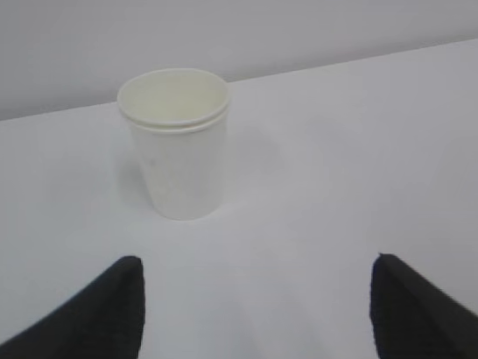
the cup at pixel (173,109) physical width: 5.9 cm
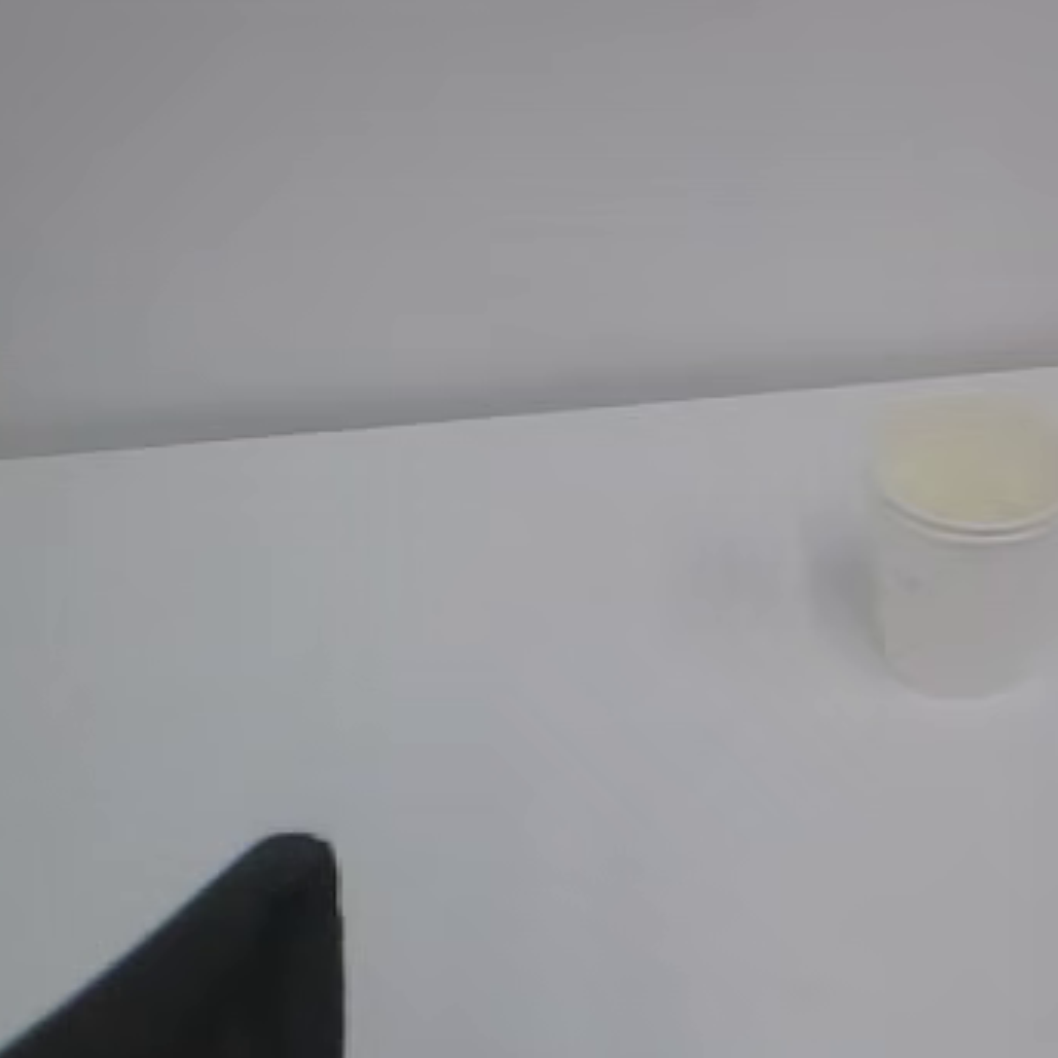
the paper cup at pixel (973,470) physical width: 5.5 cm
